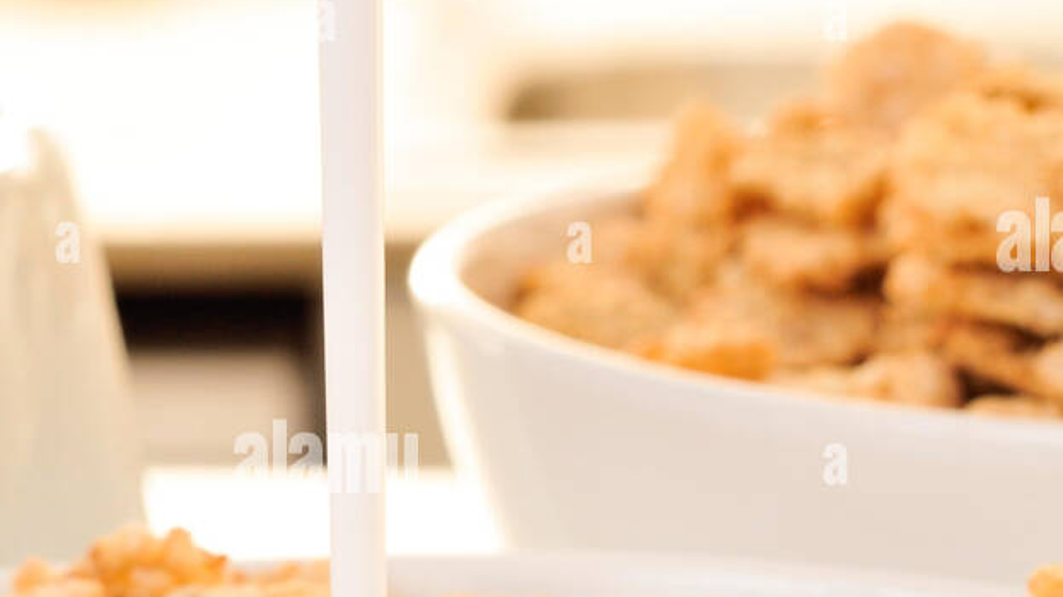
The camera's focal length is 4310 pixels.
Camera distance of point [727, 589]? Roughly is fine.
Around 432 mm.
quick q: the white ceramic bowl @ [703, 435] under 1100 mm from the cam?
Yes
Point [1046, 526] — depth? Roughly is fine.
The camera is 458 mm from point [1046, 526].
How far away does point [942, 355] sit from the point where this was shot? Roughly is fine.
It's about 494 mm away.
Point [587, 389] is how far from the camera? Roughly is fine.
It's roughly 482 mm from the lens.
